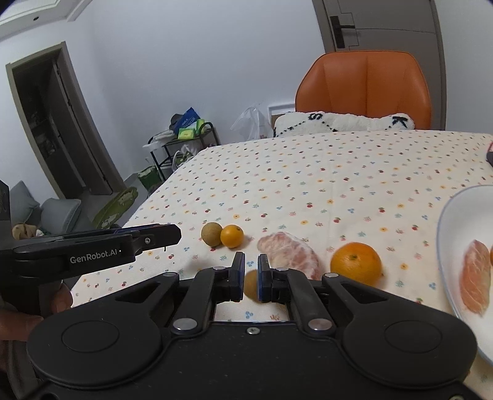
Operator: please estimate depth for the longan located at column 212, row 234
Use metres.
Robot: 0.251 m
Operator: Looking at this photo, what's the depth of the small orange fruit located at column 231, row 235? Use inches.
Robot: 9.5 in
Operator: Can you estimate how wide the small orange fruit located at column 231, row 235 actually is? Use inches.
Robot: 1.0 in
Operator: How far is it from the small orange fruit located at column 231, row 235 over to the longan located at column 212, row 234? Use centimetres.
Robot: 2.4 cm
